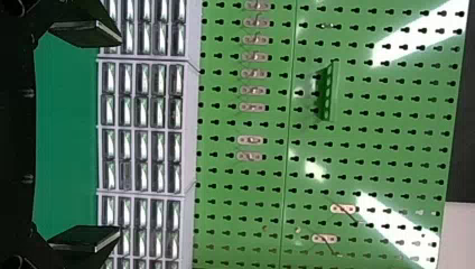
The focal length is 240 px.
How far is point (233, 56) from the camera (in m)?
0.736
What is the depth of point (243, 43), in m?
0.722
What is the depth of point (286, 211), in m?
0.755
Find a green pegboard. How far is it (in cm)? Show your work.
Pixel: (353, 126)
Edge pixels: (200, 132), (452, 135)
Size in the image = √((452 − 200)² + (135 − 132)²) = 252 px
Real size ≈ 76.5 cm
Depth = focal length × real size / size in the image = 240 × 76.5 / 252 = 72.9 cm
